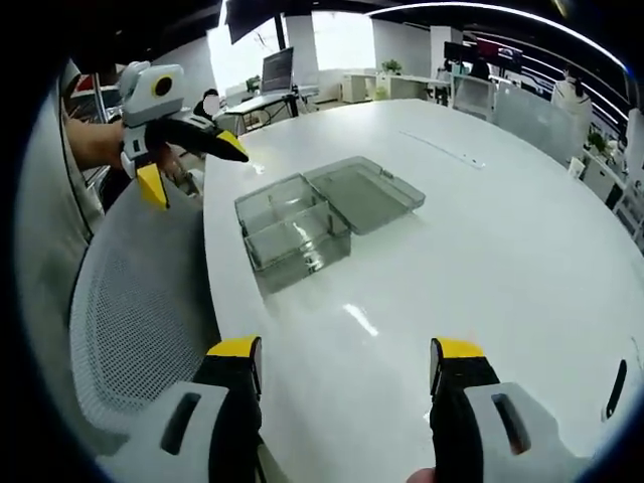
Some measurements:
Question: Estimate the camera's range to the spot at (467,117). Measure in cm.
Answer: 76.2

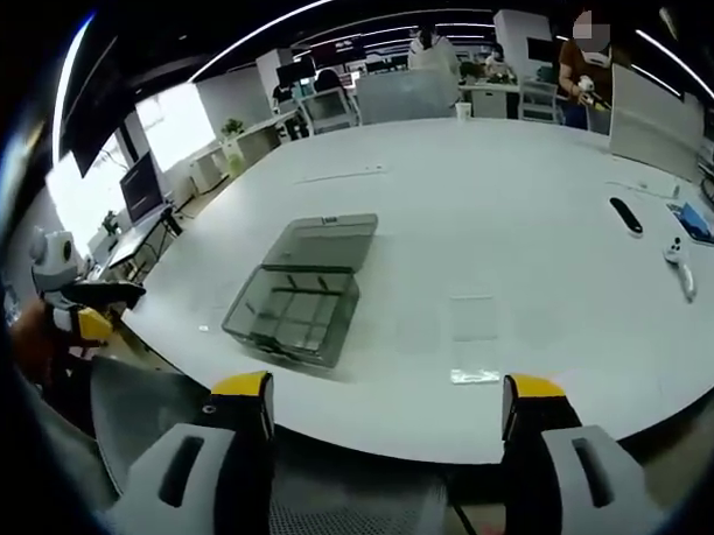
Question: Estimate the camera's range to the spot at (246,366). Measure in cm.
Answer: 28.7

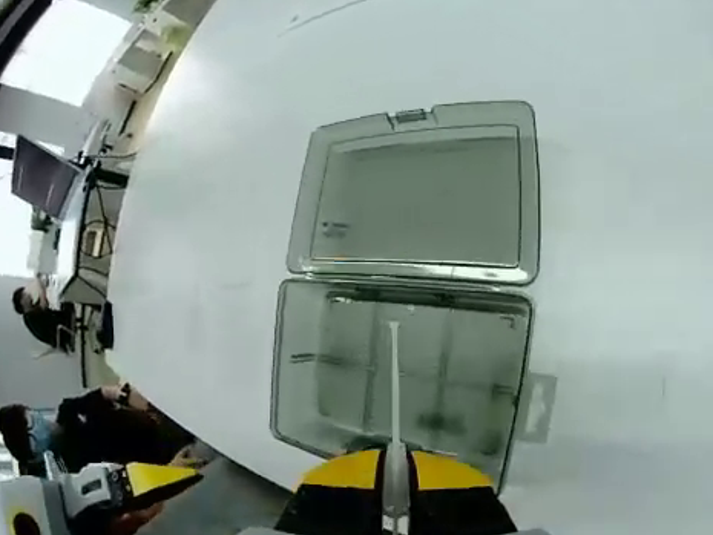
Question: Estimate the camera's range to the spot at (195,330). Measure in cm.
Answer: 34.9

